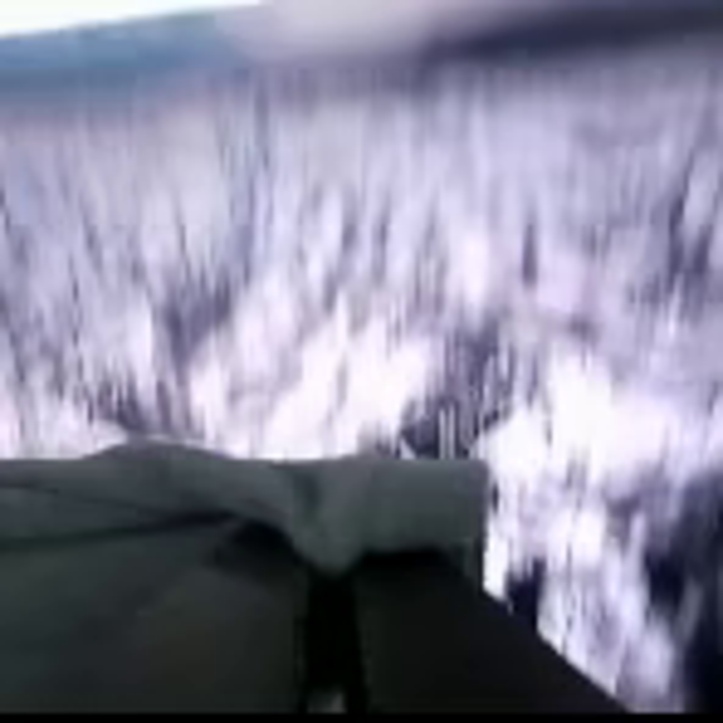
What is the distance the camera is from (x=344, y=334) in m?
0.69

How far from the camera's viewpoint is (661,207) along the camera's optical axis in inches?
27.49

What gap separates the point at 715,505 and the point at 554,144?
0.26 metres

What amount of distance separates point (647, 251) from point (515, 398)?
124 millimetres

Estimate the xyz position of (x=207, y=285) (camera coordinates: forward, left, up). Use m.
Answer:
(0.719, 0.099, 0.049)

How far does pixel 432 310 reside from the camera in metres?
0.69

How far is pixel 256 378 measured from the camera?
0.69 meters

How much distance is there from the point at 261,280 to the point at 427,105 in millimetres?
167

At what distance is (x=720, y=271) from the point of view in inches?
26.51

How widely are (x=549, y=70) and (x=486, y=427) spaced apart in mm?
259

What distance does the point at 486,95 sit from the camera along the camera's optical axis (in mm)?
753

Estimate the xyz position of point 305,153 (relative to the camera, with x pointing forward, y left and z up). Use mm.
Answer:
(753, 38, 140)

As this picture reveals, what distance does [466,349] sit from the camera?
67.4cm

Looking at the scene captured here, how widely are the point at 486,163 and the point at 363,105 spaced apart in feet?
0.32

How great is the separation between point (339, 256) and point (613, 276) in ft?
0.55

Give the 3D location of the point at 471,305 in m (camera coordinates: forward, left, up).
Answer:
(0.687, -0.067, 0.034)

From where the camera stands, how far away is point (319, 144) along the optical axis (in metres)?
0.76

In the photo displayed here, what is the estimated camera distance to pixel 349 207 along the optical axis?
730mm
